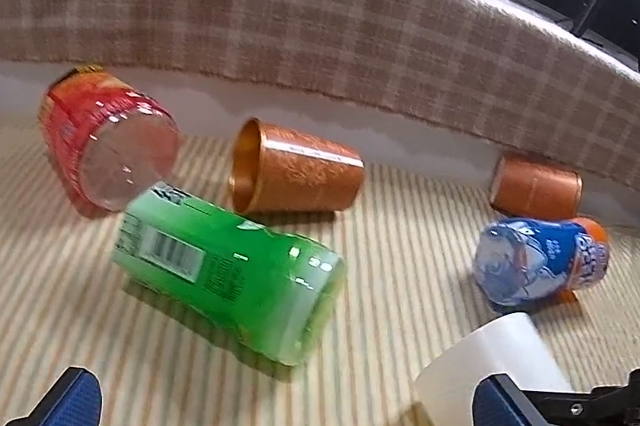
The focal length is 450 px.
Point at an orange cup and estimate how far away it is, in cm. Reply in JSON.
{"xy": [293, 167], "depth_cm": 30.0}
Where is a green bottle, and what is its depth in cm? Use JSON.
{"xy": [231, 276], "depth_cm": 21.6}
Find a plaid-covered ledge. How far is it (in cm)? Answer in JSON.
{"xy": [282, 21], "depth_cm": 33.6}
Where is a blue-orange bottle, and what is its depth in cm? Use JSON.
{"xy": [537, 261], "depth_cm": 27.9}
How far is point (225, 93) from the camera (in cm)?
38.2
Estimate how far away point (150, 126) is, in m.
0.283
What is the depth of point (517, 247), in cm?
28.6
